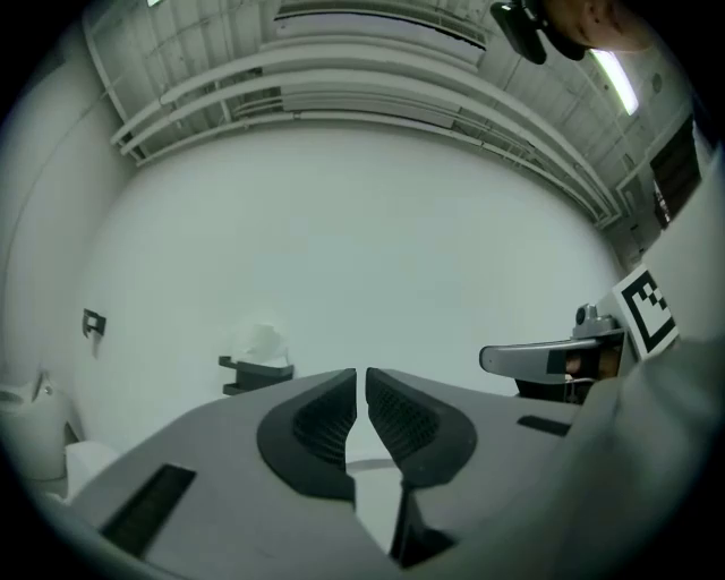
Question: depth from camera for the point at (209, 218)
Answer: 55.6 centimeters.

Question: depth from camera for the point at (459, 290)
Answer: 52.2 centimeters.

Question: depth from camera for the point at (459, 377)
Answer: 42.3 centimeters.

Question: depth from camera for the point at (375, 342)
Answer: 44.8 centimeters.

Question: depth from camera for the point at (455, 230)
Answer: 62.0 centimeters.

